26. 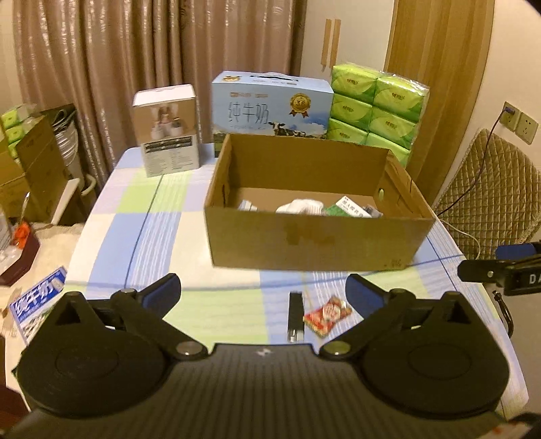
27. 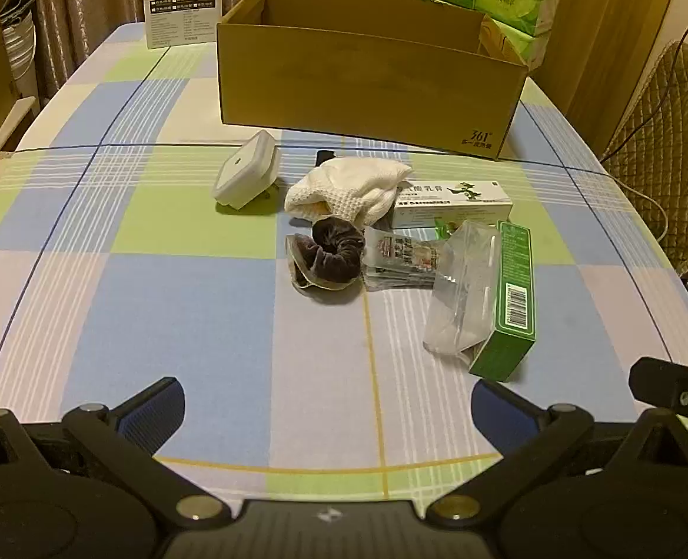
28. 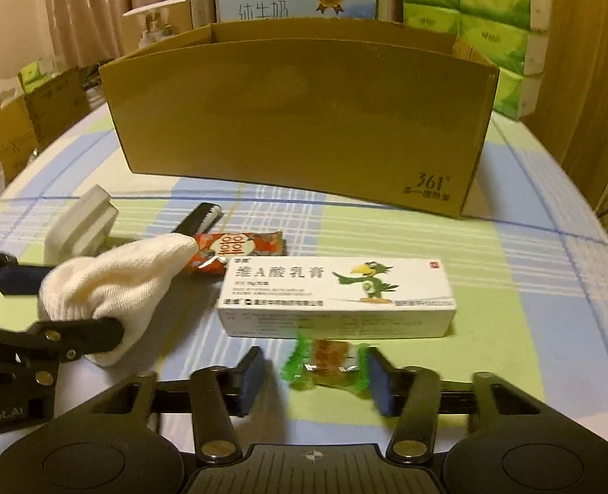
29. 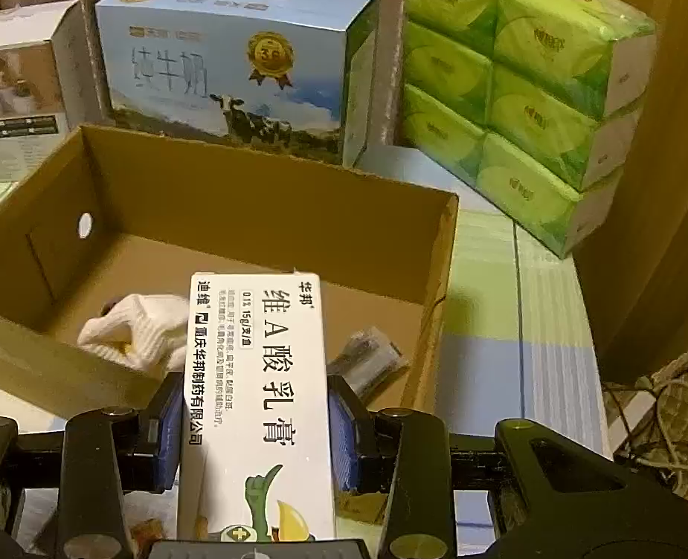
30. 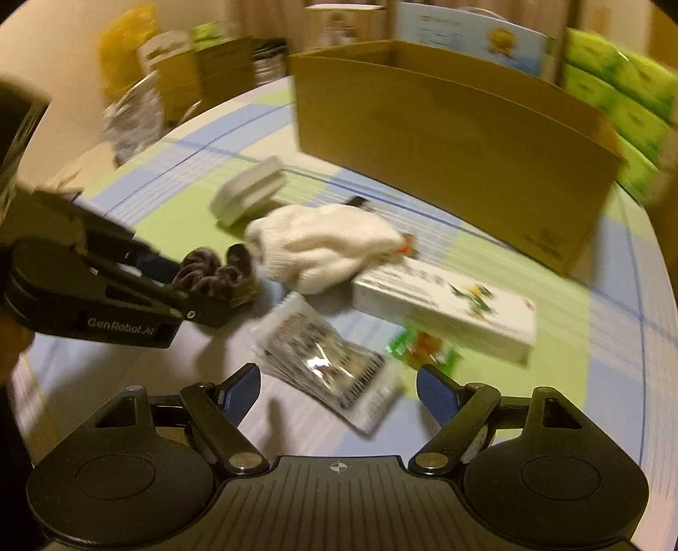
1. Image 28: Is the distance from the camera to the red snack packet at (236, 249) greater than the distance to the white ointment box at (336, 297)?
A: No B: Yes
B: Yes
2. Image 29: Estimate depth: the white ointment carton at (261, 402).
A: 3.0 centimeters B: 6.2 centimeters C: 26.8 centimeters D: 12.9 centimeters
D: 12.9 centimeters
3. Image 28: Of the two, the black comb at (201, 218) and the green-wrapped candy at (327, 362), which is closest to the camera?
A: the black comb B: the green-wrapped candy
B: the green-wrapped candy
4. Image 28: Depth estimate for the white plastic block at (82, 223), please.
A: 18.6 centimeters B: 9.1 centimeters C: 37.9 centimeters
A: 18.6 centimeters
